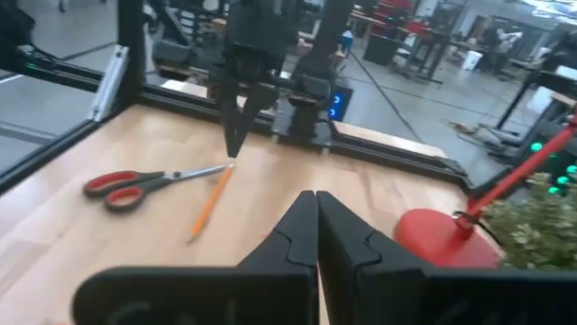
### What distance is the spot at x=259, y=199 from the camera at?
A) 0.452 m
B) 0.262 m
A) 0.452 m

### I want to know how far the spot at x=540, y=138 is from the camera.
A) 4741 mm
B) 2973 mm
B) 2973 mm

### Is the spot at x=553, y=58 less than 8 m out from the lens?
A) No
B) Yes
B) Yes

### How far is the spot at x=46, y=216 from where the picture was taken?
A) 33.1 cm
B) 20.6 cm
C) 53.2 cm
A) 33.1 cm

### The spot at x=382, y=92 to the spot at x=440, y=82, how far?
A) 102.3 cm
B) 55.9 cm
A) 102.3 cm

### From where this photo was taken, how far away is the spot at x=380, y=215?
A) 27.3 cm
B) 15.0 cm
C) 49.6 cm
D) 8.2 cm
C) 49.6 cm

